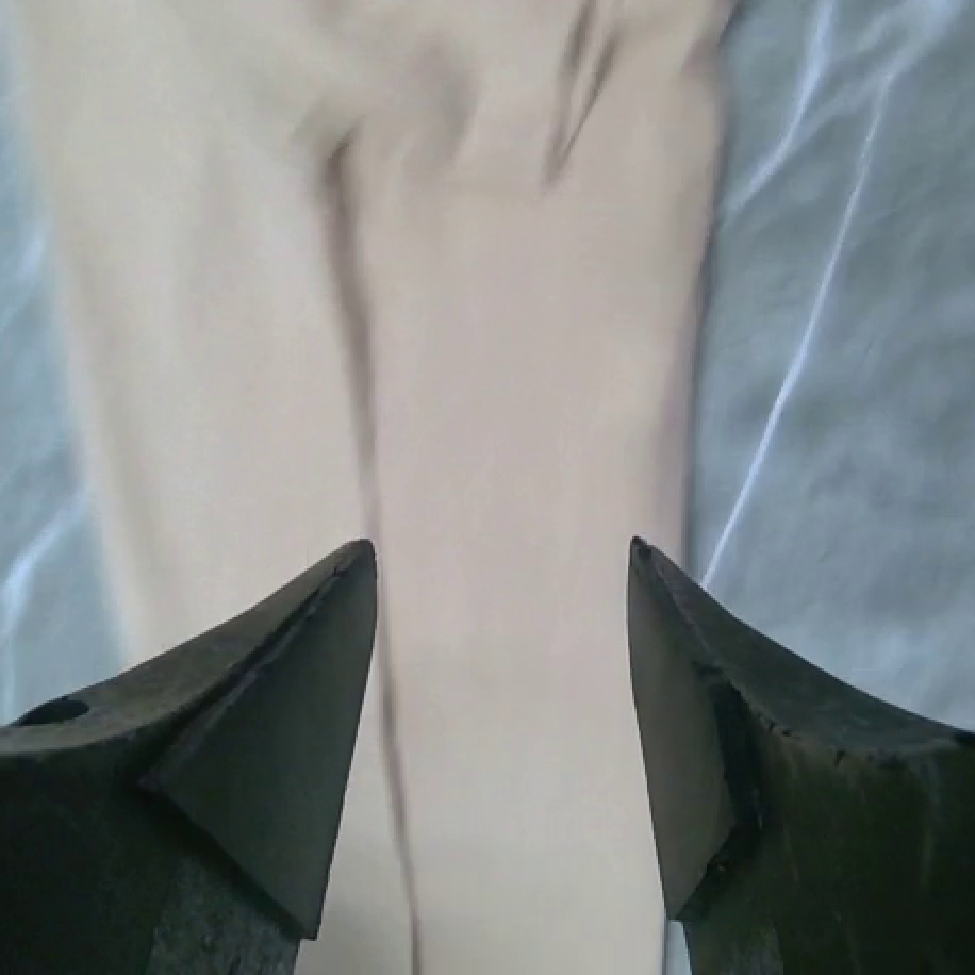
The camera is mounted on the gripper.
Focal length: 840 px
Operator: Going 0.2 m along the direction the fingers point: short of the tan cloth at 379,199 still?
1: No 2: Yes
Robot: 1
Operator: am I lined up on the tan cloth at 379,199 to within 0.03 m
1: Yes 2: No
Robot: 2
